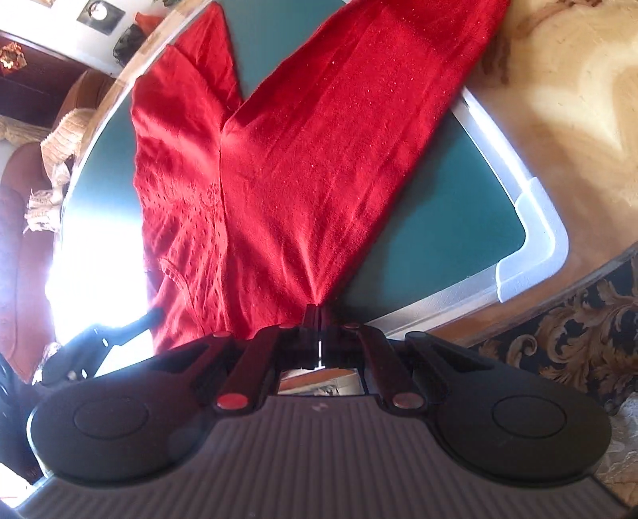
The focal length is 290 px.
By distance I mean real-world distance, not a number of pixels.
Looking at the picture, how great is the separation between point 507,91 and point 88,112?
172.5 cm

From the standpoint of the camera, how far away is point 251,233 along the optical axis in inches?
8.23

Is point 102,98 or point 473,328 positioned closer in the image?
point 473,328

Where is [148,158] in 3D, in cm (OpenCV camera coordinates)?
(-21.4, -10.7, 31.4)

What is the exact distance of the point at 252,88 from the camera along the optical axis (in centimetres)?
25.4

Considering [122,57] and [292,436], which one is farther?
[122,57]

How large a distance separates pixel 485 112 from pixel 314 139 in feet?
0.378

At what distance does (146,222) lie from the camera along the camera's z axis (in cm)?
29.8

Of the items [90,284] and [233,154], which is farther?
[90,284]

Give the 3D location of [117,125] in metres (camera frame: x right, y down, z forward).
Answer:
(-0.410, -0.240, 0.459)

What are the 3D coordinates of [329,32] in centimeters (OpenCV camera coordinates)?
(0.8, -17.6, 20.1)

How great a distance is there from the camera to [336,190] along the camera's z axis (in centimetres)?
18.5

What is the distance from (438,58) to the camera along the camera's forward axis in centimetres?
16.1

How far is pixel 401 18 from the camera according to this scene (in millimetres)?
178

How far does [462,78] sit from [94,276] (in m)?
0.565

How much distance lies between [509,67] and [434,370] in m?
0.203

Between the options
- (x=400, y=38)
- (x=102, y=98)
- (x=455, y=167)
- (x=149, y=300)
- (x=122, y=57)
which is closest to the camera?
(x=455, y=167)

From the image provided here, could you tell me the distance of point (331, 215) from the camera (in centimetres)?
18.5

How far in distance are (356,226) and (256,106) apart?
133 mm

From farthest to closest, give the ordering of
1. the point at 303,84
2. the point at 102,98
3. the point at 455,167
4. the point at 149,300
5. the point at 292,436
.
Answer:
the point at 102,98 → the point at 149,300 → the point at 303,84 → the point at 455,167 → the point at 292,436

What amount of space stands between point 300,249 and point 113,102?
2.487 feet

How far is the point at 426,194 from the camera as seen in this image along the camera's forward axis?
0.158 metres

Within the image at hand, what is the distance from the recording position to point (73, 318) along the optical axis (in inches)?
18.48
